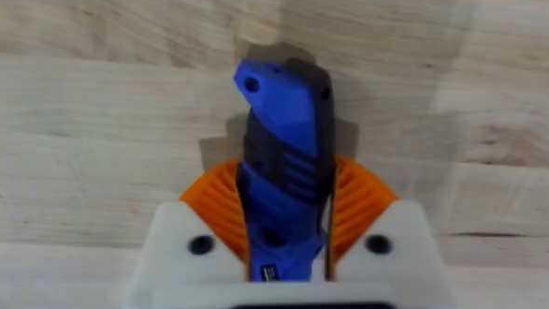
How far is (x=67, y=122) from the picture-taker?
0.191 metres

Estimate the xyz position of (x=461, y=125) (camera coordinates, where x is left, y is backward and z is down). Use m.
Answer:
(-0.108, -0.195, -0.016)

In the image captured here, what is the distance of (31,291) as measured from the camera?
26.5 centimetres

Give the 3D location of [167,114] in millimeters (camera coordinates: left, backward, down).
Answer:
(59, -189, -22)

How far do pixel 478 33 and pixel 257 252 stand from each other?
16.4 cm

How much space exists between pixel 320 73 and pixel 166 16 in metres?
0.080

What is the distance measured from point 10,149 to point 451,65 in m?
0.250

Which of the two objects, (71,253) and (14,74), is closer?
(14,74)

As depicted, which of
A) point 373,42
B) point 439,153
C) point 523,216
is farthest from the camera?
point 523,216

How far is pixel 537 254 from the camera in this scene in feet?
0.822

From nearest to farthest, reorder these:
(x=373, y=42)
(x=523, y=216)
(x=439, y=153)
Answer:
1. (x=373, y=42)
2. (x=439, y=153)
3. (x=523, y=216)

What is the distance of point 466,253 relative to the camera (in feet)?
0.819

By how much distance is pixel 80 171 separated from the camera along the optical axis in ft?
0.684

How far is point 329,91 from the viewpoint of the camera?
6.87 inches

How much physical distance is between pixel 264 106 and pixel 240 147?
3.9 centimetres

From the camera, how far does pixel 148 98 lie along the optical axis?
18.5cm

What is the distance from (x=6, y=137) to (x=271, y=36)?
160 millimetres

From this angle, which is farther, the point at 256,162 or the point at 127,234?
the point at 127,234

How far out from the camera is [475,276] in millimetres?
263

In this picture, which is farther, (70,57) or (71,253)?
(71,253)

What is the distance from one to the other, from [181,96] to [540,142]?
0.210 m

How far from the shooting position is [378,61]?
175 millimetres

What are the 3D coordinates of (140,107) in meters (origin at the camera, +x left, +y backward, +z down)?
(0.073, -0.187, -0.026)
